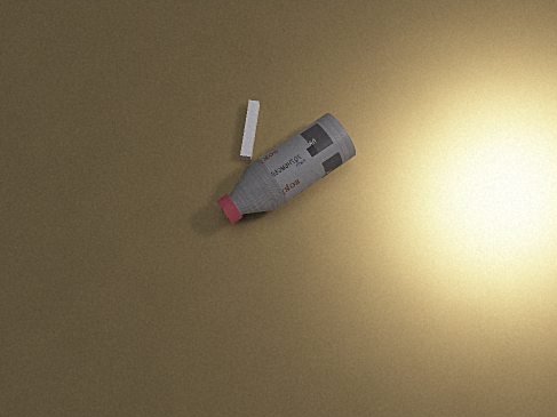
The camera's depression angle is 79°.
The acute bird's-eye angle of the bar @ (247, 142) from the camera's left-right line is 82°.
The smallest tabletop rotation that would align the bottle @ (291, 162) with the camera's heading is 59°.
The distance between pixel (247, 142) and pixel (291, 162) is 72mm.
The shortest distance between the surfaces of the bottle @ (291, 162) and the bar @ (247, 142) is 13mm.
